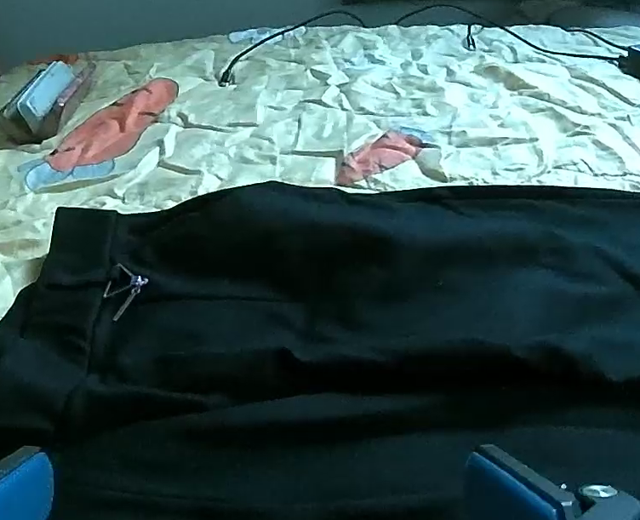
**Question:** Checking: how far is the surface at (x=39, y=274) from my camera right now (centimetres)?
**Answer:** approximately 37.0 cm

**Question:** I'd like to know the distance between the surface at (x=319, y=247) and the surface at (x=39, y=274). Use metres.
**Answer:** approximately 0.176 m

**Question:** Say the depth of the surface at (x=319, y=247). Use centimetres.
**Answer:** approximately 34.8 cm

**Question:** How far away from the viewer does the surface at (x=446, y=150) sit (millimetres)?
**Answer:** approximately 483 mm

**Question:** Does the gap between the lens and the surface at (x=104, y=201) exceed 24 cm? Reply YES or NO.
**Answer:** YES

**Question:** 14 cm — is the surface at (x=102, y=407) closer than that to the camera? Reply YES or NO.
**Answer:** NO

